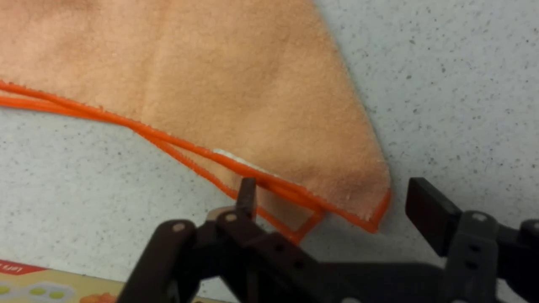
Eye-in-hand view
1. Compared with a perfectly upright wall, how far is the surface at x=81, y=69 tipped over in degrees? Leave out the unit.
86
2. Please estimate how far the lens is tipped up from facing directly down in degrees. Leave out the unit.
18
